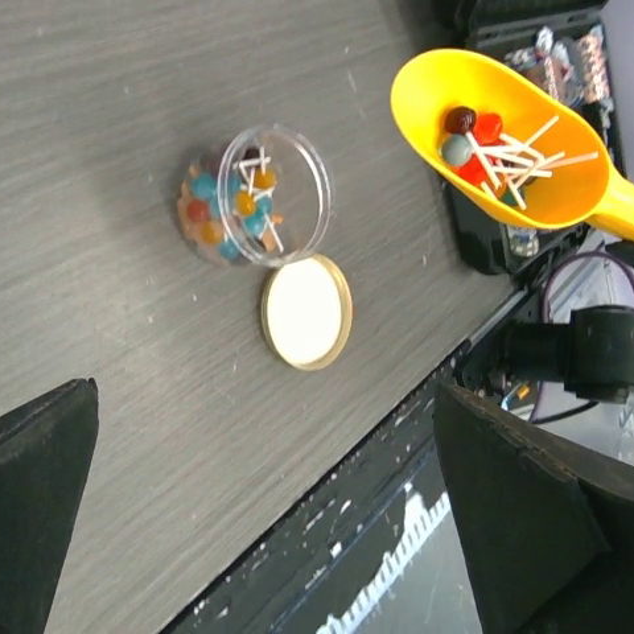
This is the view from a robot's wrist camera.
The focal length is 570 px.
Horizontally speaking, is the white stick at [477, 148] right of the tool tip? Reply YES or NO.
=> YES
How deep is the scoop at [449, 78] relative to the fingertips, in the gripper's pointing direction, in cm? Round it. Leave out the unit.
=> 17
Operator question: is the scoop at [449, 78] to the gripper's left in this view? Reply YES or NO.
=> NO
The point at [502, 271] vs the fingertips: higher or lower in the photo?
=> higher
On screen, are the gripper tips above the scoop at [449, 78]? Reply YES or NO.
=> NO
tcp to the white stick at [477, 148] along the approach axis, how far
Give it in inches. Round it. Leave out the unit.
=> 6
